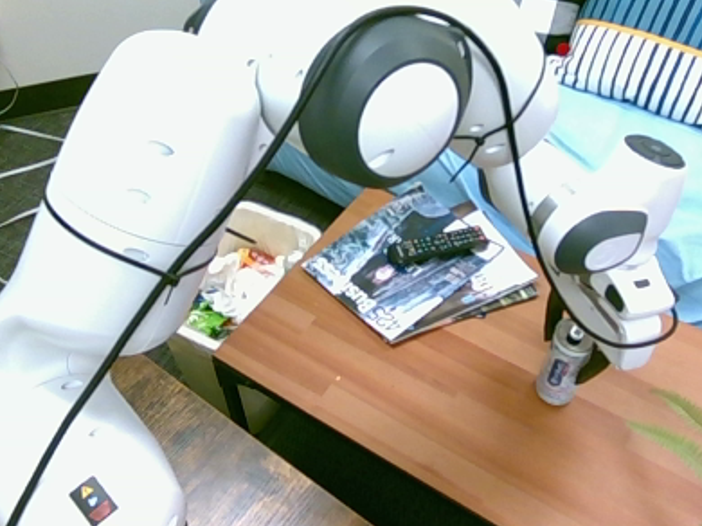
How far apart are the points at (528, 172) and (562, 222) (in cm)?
7.5
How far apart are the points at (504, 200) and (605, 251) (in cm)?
11.9
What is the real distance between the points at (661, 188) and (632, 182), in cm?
3.4
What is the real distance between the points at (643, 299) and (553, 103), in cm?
34.0
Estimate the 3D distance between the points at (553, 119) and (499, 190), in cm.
22.9
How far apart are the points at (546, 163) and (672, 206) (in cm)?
14.0
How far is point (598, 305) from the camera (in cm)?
85.0
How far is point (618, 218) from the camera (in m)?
0.703
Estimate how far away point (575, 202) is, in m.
0.710
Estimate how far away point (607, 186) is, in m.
0.714
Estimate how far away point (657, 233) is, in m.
0.767
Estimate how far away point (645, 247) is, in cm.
78.0
